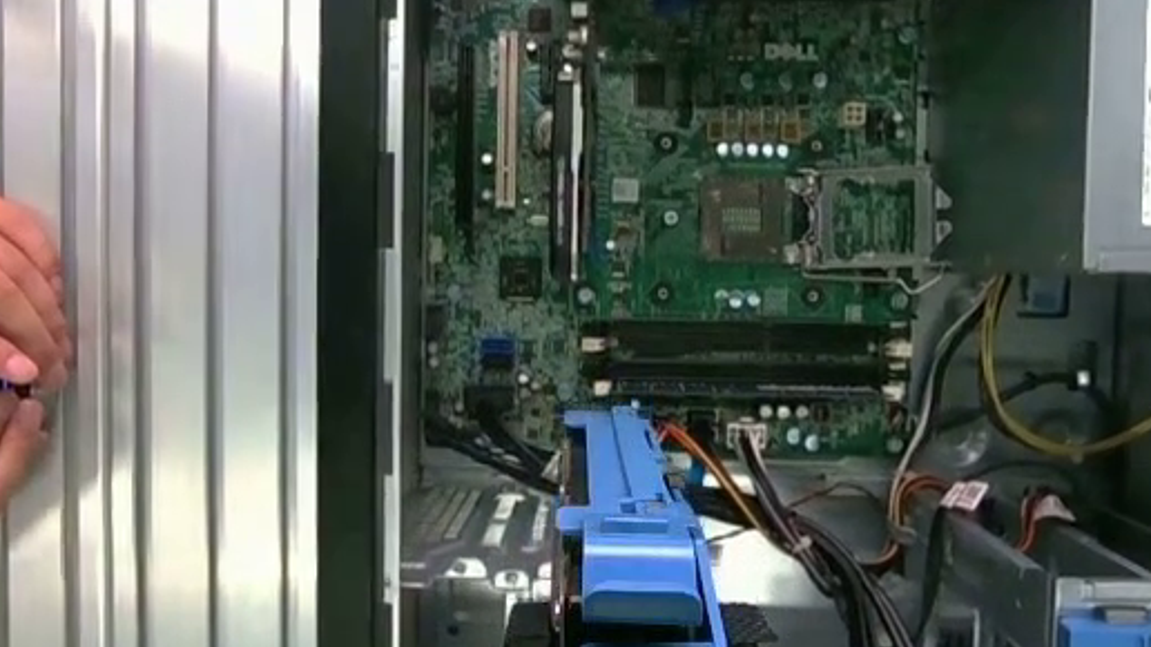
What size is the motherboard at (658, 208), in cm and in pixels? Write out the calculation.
Actual span ≈ 24.6 cm
Edges: (429, 198), (935, 222)
Span in pixels = √((935 − 429)² + (222 − 198)²) = 507 px
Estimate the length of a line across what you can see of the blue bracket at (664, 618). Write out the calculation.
Actual span ≈ 2.0 cm
Edges: (583, 624), (719, 614)
Span in pixels = √((719 − 583)² + (624 − 614)²) = 136 px
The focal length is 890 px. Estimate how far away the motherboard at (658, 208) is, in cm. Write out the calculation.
Distance from the camera = focal length × actual span ÷ span in pixels = 890 × 24.6 ÷ 507 = 43.2 cm
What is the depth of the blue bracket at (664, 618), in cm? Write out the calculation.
Distance from the camera = focal length × actual span ÷ span in pixels = 890 × 2.0 ÷ 136 = 13.1 cm
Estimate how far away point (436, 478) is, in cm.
45.8
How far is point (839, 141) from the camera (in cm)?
43.9
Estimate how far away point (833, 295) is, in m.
0.44
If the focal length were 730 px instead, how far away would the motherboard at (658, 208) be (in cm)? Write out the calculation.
Distance from the camera = focal length × actual span ÷ span in pixels = 730 × 24.6 ÷ 507 = 35.4 cm
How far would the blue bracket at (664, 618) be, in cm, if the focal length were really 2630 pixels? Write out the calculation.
Distance from the camera = focal length × actual span ÷ span in pixels = 2630 × 2.0 ÷ 136 = 38.7 cm
